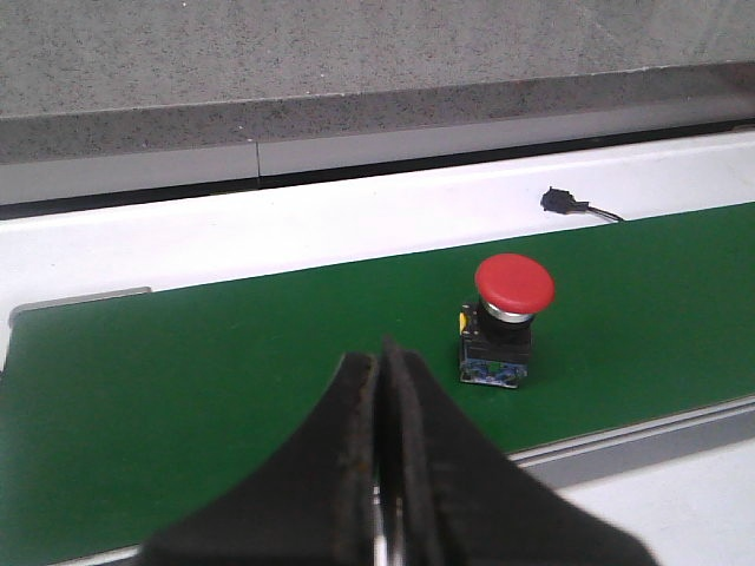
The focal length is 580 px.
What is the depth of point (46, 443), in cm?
28.9
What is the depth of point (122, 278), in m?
0.45
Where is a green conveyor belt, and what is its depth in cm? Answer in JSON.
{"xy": [143, 401], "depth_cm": 30.8}
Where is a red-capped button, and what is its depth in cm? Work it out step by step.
Pixel: (512, 282)
Edge pixels: (476, 283), (553, 283)
Span in the image = 553 - 476 = 77 px
Real span: about 3.7 cm
Distance from the camera = focal length * real span / span in the image = 580 * 3.7 / 77 = 27.9 cm
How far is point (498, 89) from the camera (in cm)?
52.4
